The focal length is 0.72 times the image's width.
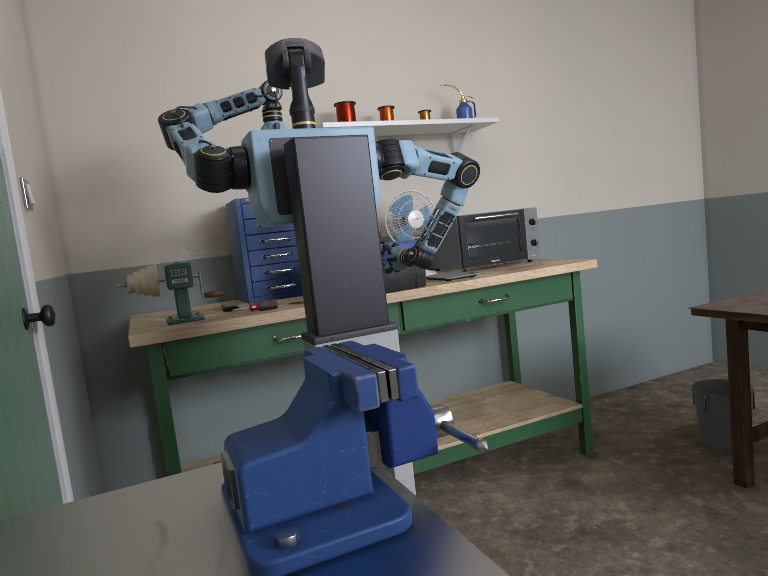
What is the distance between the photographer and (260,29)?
2456 mm

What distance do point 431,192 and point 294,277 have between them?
930 millimetres

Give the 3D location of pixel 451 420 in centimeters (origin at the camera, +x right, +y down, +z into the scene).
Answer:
(6.3, 12.4, 52.0)

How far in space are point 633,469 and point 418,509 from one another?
2264mm

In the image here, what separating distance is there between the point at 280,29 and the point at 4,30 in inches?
44.77

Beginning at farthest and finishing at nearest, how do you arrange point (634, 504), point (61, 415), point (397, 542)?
point (634, 504), point (61, 415), point (397, 542)

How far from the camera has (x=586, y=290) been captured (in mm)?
3289

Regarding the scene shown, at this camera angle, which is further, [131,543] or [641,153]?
[641,153]

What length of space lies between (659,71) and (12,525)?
153.42 inches

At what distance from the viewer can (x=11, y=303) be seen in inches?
47.70

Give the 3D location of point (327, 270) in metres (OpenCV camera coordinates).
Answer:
(-0.130, -0.040, 1.278)

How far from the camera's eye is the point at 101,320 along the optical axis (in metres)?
2.257

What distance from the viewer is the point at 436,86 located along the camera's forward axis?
2822mm

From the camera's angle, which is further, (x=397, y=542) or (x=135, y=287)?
(x=135, y=287)

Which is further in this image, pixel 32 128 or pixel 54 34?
pixel 54 34

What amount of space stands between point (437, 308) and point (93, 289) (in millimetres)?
1383

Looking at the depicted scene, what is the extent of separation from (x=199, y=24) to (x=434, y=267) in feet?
4.899

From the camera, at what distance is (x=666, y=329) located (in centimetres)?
357.7

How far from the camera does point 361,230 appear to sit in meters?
1.307

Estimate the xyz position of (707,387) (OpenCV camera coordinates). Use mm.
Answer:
(1512, 465, 2603)

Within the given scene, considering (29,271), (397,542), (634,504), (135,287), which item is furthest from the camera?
(634,504)

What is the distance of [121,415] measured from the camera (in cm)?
230.4

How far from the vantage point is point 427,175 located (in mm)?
1618
